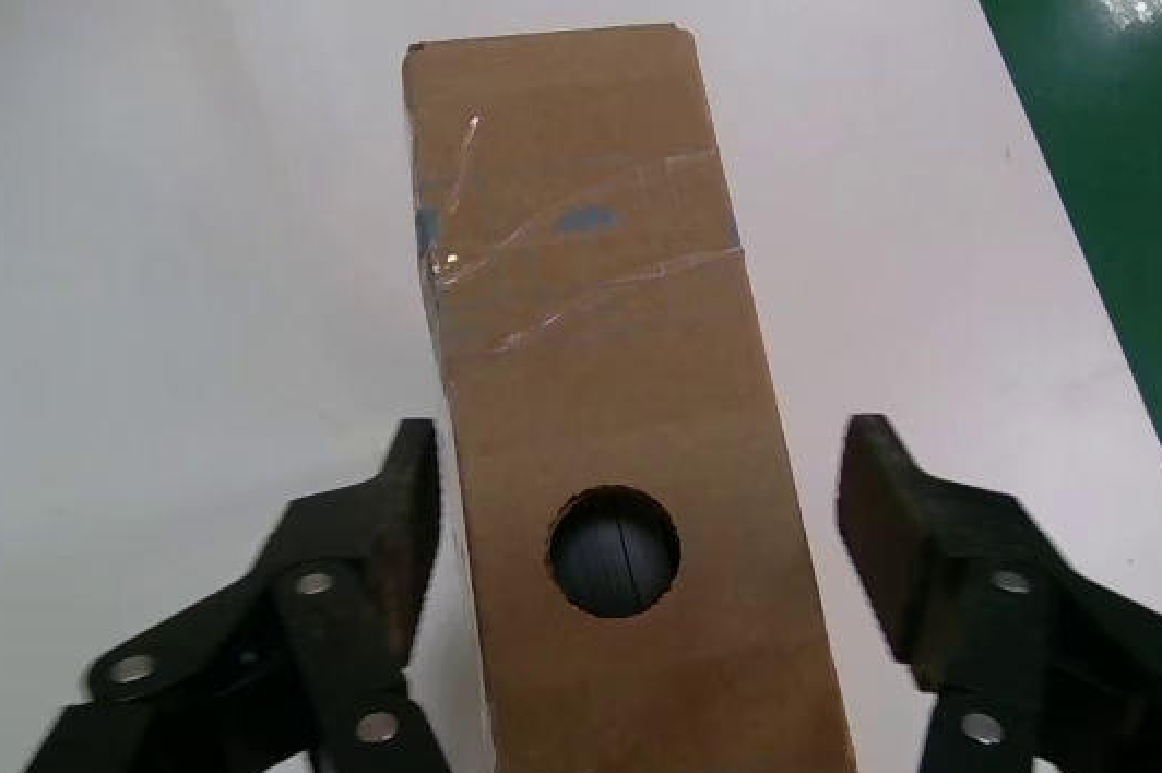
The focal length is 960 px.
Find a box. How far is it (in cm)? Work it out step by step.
Position in the image: (660, 680)
Endpoints: (460, 480), (783, 440)
Apparent size = sqrt((783 - 460)^2 + (480 - 440)^2) = 325 px
True size ≈ 4.8 cm
Distance = focal length * true size / apparent size = 960 * 4.8 / 325 = 14.2 cm
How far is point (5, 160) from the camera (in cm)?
39.2
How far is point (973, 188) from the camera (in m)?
0.414
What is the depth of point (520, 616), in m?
0.135
